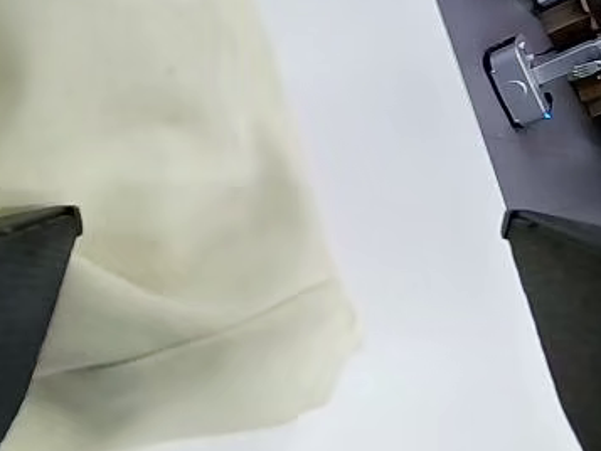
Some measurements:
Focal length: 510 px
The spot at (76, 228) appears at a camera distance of 3.6 in.
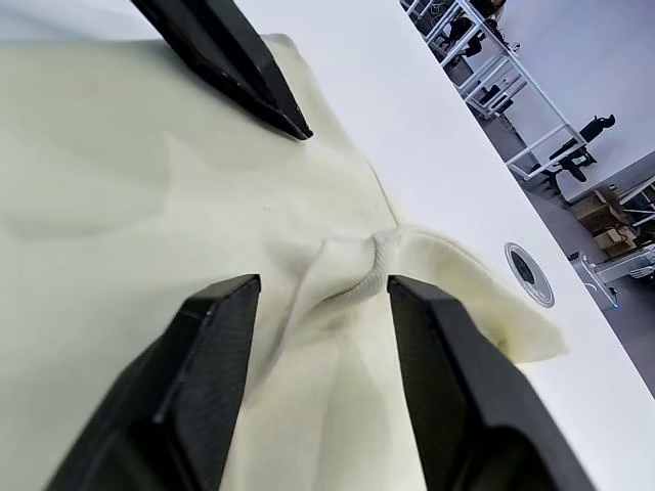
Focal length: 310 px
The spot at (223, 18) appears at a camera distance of 4.2 in.
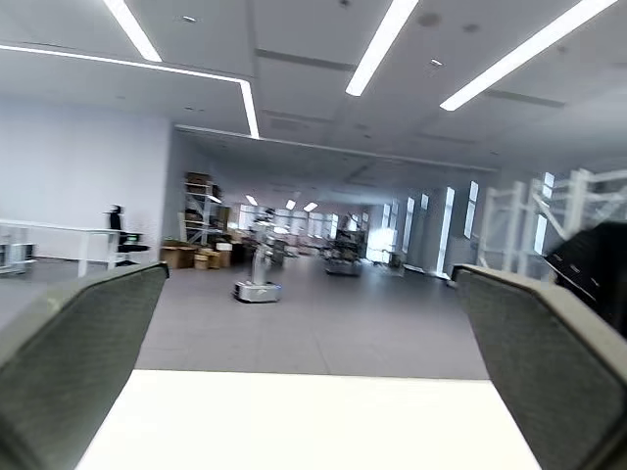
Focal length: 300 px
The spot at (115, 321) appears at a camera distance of 2.8 in.
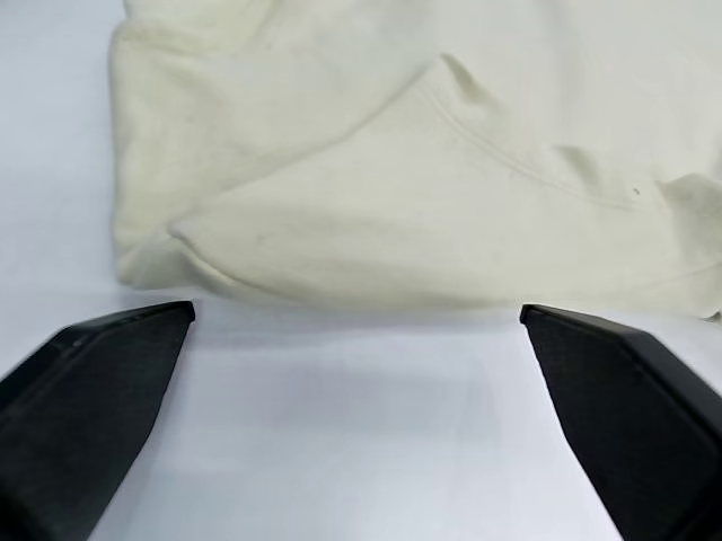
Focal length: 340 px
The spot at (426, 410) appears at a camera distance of 4.0 in.
